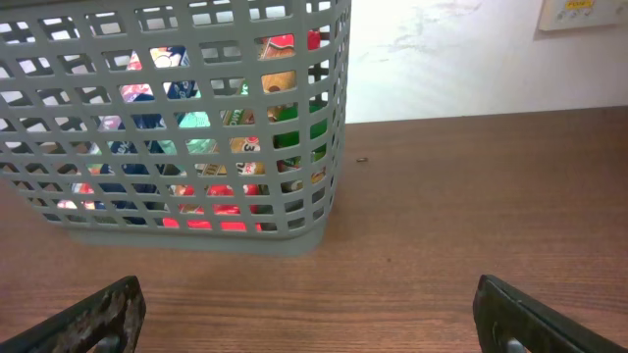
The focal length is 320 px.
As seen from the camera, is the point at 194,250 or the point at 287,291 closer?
the point at 287,291

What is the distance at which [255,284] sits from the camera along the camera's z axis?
1.022 feet

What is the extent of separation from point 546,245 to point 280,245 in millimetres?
268

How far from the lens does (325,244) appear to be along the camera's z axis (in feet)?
1.146

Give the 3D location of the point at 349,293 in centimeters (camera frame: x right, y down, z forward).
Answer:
(3.6, 10.9, 29.3)

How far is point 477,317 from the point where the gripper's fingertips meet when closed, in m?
0.049

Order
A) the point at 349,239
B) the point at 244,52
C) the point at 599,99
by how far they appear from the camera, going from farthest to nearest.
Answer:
the point at 599,99 > the point at 349,239 > the point at 244,52

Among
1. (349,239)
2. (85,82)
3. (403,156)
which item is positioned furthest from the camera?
(403,156)

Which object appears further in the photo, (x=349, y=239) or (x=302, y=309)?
(x=349, y=239)

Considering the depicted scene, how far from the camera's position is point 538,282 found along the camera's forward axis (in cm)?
28.2

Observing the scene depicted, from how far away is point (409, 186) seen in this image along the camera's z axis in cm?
42.5

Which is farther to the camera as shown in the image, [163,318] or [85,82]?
[163,318]

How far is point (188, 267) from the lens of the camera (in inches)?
13.40

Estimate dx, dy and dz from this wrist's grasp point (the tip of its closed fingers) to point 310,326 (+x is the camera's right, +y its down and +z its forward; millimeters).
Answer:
(0, 93, 175)

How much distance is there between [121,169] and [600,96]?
29.71 inches

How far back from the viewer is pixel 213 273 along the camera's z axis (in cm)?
33.0

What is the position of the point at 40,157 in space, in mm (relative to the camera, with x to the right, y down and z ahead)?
(-248, -17, 288)

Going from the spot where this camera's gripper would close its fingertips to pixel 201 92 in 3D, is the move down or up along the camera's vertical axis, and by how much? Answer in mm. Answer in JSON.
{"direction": "up", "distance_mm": 93}

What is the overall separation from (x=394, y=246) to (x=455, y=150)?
237mm

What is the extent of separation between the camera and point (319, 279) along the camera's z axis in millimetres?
310

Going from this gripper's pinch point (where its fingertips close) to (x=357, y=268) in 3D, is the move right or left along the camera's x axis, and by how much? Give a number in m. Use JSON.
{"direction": "right", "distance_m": 0.046}

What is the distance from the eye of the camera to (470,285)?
287mm

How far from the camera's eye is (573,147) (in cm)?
46.6

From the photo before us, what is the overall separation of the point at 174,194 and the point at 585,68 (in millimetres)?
677

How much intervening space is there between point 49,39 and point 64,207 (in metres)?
0.196

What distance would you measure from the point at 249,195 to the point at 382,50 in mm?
393

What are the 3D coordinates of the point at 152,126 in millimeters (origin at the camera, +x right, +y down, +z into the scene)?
(-125, -38, 249)
